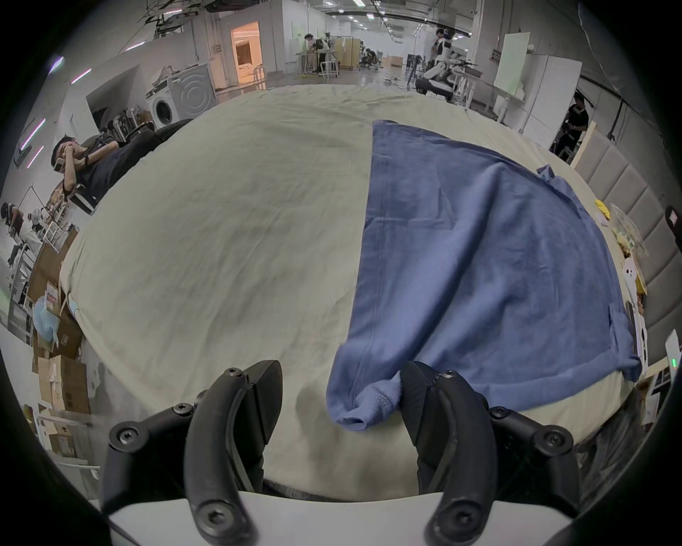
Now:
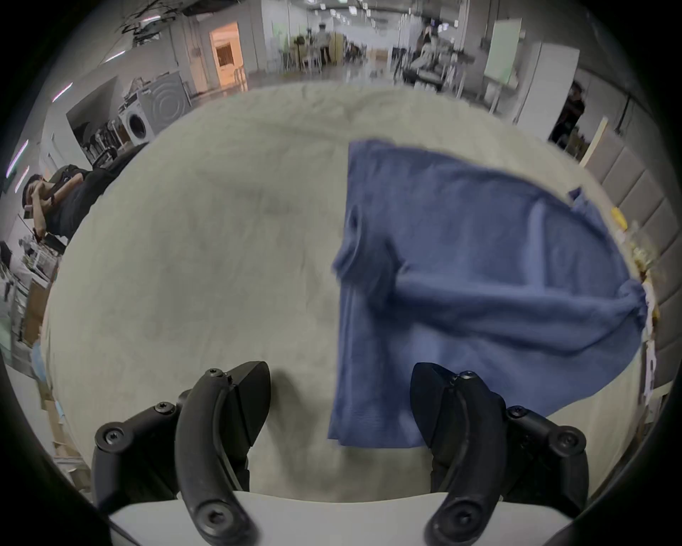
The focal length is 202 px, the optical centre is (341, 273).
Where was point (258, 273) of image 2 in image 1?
[330, 161]
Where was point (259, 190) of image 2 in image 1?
[322, 136]
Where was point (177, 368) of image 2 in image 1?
[274, 194]
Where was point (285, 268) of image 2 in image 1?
[345, 160]
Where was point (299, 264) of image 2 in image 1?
[352, 159]
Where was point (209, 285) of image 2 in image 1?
[299, 164]
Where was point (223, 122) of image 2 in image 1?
[274, 105]
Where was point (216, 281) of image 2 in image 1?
[304, 163]
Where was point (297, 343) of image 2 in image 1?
[354, 180]
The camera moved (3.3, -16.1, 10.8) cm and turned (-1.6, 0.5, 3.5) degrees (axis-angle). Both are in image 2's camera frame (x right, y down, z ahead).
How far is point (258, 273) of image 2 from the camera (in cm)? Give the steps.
In image 1: (330, 161)
Lens distortion: too large to triangulate
Estimated depth ≈ 13.9 cm
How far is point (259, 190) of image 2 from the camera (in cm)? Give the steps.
In image 1: (322, 136)
Lens distortion: too large to triangulate
Estimated depth ≈ 18.5 cm
